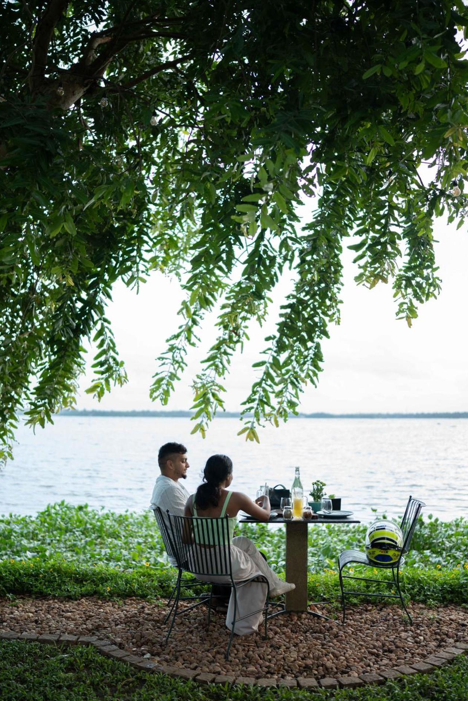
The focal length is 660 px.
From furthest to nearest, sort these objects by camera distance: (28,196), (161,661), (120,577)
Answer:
(120,577)
(161,661)
(28,196)

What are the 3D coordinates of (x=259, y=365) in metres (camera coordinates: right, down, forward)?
(0.20, 0.12, 5.05)

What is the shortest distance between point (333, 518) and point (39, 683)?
7.89 feet

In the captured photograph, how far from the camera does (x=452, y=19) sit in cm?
242

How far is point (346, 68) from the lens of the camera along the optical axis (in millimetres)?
2988

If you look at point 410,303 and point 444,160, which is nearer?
point 444,160

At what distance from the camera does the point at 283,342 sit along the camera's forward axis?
5039 millimetres

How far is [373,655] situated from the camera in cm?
412

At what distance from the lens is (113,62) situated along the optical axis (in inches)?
194

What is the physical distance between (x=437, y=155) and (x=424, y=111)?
33 centimetres

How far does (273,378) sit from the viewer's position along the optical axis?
5.13 metres

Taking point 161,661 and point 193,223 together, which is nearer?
point 161,661

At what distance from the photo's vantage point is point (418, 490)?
53.7 feet

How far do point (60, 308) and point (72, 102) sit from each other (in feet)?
4.97

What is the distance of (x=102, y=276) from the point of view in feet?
15.9

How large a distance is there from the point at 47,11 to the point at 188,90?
36.6 inches

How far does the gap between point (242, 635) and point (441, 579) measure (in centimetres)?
211

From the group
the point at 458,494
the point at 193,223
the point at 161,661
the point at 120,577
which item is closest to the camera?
the point at 161,661

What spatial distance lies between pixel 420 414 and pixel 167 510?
164 feet

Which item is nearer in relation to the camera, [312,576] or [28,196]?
[28,196]

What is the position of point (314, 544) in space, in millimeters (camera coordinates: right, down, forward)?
(1045, 2531, 8640)

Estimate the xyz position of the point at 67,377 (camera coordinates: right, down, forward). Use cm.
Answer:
(-124, 20, 496)

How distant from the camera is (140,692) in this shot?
341cm
